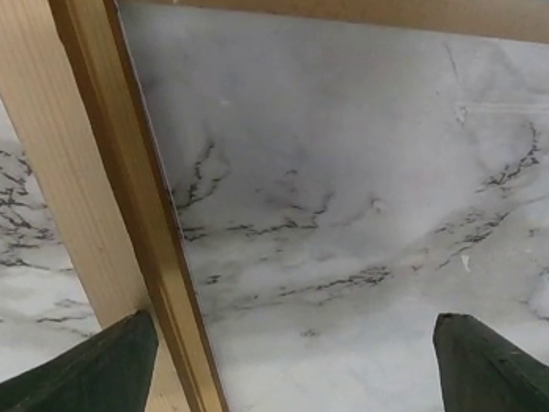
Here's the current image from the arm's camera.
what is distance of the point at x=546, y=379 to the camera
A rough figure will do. 0.09 m
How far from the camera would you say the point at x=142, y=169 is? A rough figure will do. 0.15 m
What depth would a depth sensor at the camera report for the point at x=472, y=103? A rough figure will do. 0.14 m
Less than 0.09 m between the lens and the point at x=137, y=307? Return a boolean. False
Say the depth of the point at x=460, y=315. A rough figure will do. 0.14 m
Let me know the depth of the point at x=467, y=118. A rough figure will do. 0.14 m
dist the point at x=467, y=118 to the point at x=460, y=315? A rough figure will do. 0.05 m
